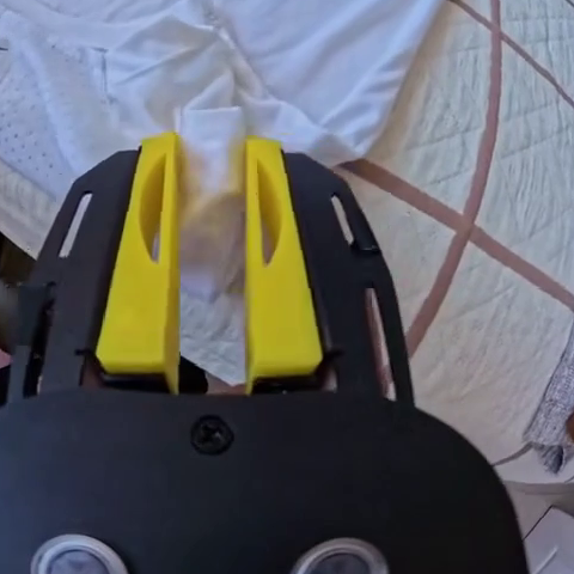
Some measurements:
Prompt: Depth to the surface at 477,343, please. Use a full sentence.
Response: Measured from the camera, the surface at 477,343 is 19.9 centimeters away.

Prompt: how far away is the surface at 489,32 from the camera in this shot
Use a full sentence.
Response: The range from the camera to the surface at 489,32 is 19.2 centimeters.

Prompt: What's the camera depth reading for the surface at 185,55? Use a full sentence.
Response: The distance between the lens and the surface at 185,55 is 13.7 centimeters.

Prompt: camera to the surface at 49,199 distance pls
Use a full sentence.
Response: In this image, the depth of the surface at 49,199 is roughly 15.0 centimeters.

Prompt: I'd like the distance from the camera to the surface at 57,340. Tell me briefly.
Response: The scene depth at the surface at 57,340 is 6.0 centimeters.

